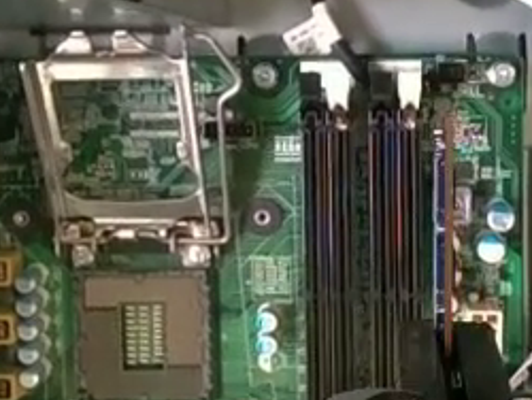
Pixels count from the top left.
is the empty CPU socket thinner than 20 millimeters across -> No.
